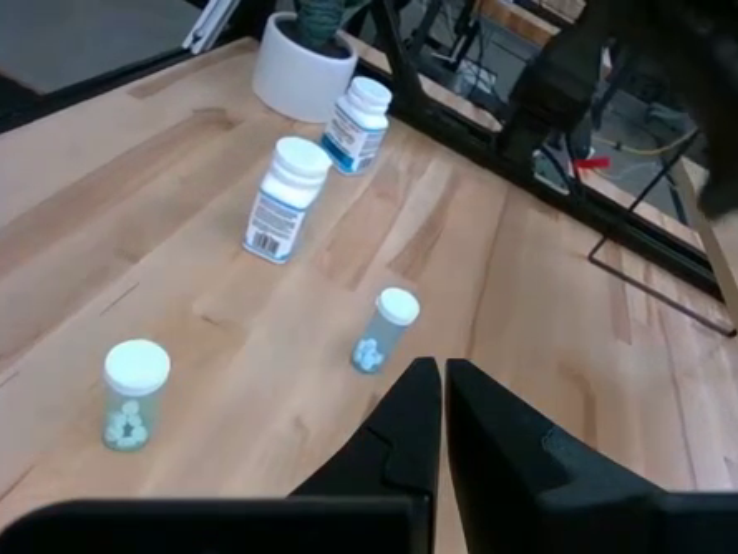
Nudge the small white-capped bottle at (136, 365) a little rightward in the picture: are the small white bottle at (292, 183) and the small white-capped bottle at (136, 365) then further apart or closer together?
closer together
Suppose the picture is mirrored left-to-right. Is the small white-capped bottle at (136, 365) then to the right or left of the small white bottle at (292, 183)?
right
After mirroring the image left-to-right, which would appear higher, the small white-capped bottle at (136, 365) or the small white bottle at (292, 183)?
the small white bottle
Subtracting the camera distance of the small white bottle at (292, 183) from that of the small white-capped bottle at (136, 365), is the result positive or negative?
negative
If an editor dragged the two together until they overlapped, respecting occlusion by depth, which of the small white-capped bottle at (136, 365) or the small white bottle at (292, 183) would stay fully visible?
the small white-capped bottle
